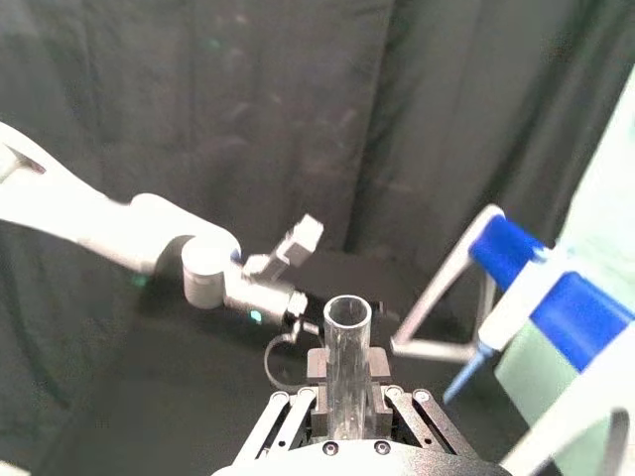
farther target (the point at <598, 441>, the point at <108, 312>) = the point at <108, 312>
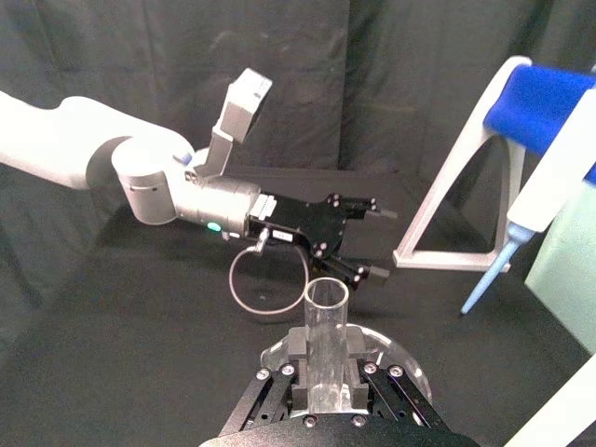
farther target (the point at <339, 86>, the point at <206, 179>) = the point at <339, 86>
